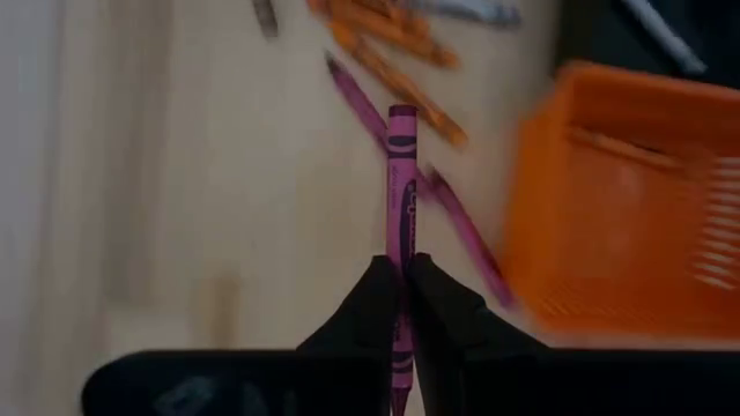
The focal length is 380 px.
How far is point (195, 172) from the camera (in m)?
0.189
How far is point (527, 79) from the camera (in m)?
0.210
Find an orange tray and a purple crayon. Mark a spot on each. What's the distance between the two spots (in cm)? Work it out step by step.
Orange tray: pixel (620, 255), depth ≈ 22.3 cm
Purple crayon: pixel (401, 113), depth ≈ 9.9 cm
Gap in the image plane ≈ 15.1 cm
Depth gap = 22.3 - 9.9 = 12.4 cm
Distance = √(gap in the image plane² + depth gap²) = √(15.1² + 12.4²) = 19.5 cm
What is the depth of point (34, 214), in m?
0.180
